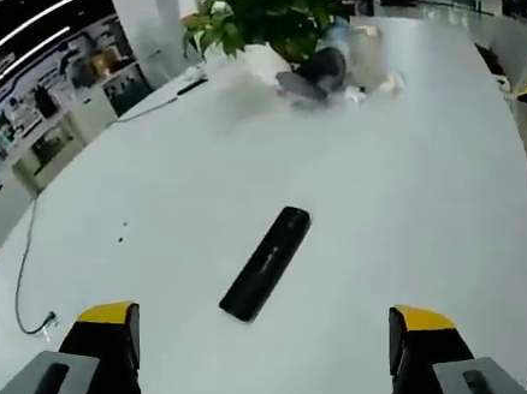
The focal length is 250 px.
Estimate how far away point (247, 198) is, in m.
0.364
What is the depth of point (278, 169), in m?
0.392
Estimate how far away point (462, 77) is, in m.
0.474
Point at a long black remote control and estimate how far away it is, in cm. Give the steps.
Location: (259, 276)
Edges: (254, 253), (282, 272)
Span in pixels = sqrt((282 - 254)**2 + (272 - 253)**2) = 34 px
Real span ~ 3.8 cm
Distance = focal length * real span / span in pixels = 250 * 3.8 / 34 = 27.9 cm
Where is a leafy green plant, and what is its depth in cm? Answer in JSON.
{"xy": [285, 9], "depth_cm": 42.2}
